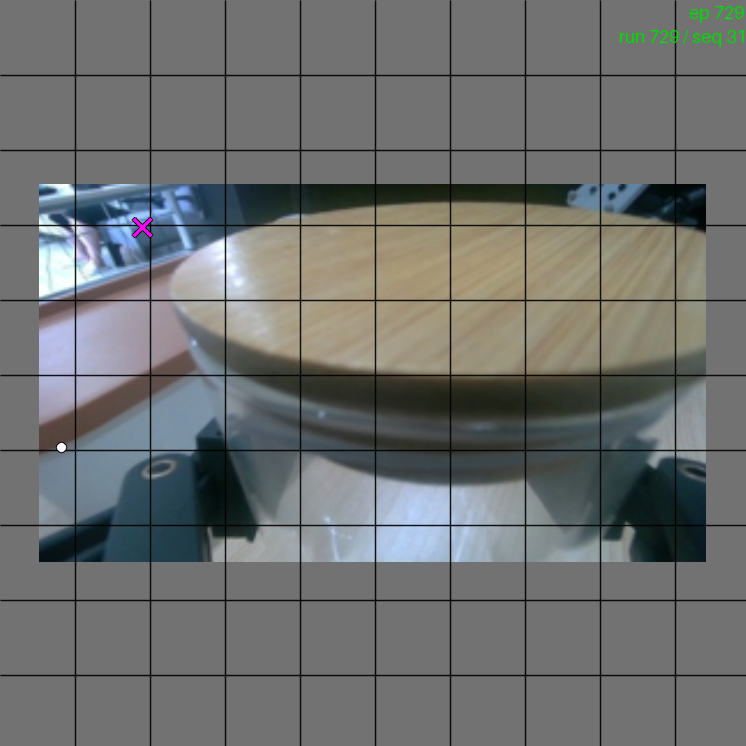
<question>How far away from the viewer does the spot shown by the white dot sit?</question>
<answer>141 mm</answer>
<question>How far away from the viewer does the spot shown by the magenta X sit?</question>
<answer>2240 mm</answer>
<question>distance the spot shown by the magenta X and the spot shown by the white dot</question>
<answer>2710 mm</answer>
